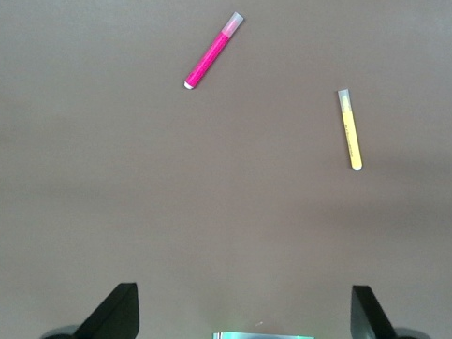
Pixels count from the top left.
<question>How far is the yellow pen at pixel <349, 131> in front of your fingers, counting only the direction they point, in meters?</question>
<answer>0.421 meters</answer>
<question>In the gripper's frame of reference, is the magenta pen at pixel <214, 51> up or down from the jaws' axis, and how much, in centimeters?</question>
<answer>18.1 centimeters up</answer>
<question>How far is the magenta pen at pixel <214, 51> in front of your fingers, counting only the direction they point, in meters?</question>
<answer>0.399 meters</answer>
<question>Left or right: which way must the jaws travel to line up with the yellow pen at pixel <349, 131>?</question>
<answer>Right</answer>
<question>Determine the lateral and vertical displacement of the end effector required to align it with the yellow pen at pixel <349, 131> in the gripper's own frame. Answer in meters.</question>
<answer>0.137 meters to the right and 0.061 meters up</answer>
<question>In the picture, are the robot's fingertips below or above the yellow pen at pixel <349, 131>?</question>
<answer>Below</answer>
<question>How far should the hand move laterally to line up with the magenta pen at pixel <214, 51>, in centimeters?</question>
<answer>7.2 centimeters to the left</answer>
